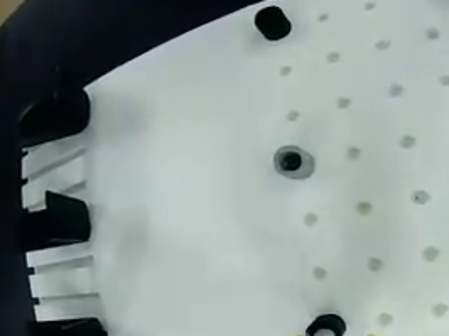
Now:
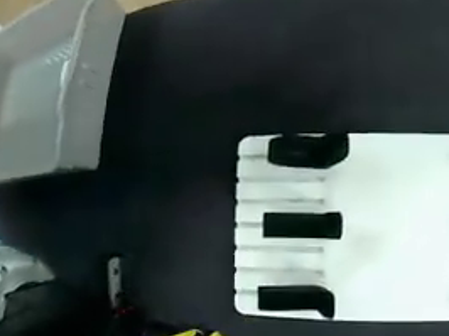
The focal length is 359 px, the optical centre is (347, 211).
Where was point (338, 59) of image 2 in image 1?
out of view
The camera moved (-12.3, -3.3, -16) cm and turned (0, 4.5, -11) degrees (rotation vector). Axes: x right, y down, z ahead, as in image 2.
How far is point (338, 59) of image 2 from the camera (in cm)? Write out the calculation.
In image 1: out of view, so can't triangulate
Depth ≈ 31.4 cm
